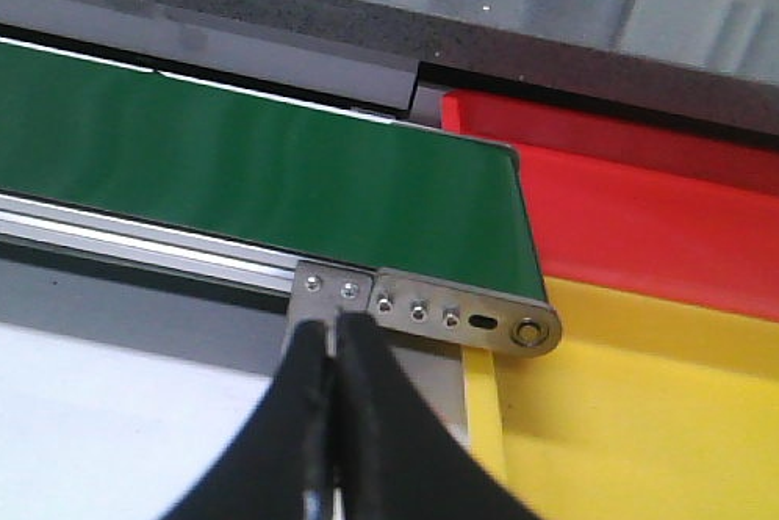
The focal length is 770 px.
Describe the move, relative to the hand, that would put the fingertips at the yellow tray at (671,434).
right 15.7 centimetres, then down 17.4 centimetres, then forward 20.0 centimetres
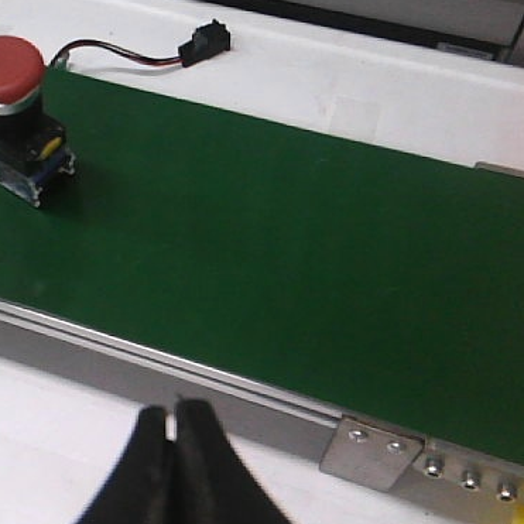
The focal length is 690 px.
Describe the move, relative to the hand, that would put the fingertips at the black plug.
right 2.3 centimetres, then up 4.9 centimetres, then forward 42.2 centimetres
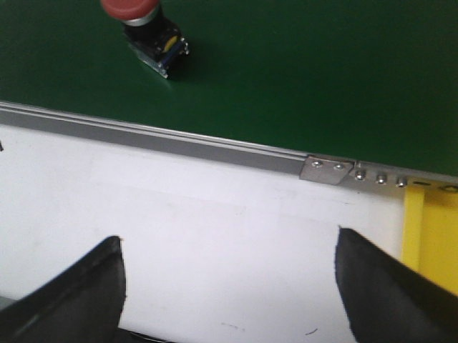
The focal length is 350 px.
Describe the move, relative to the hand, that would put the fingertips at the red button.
left 6.0 centimetres, then up 8.2 centimetres, then forward 14.2 centimetres
